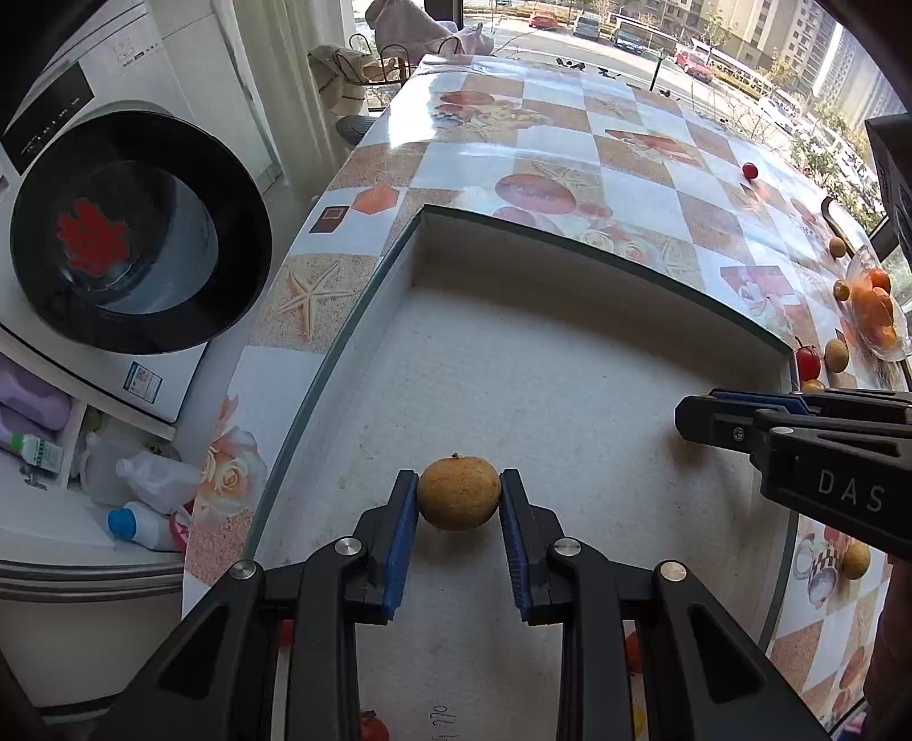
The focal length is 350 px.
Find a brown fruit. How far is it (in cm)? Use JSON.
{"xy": [459, 493], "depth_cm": 10.5}
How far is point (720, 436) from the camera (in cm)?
10.9
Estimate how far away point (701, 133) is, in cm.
25.6
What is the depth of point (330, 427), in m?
0.14
